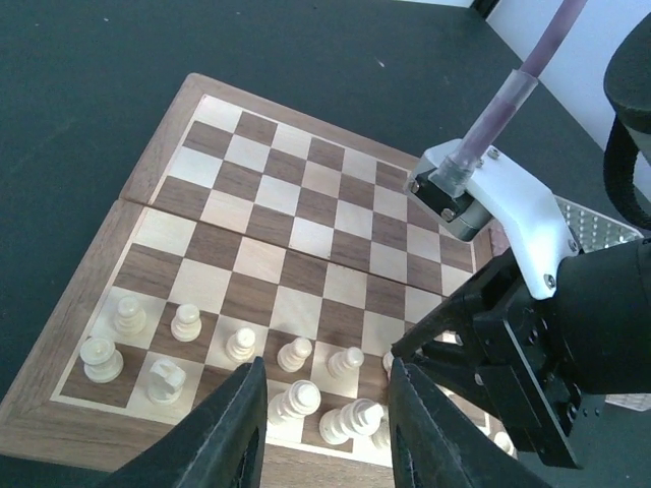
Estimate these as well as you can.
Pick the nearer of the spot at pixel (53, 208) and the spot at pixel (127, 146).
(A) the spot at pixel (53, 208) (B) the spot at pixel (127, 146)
A
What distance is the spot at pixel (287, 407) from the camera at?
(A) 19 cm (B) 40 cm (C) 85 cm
A
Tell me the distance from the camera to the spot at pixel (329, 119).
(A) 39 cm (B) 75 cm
A
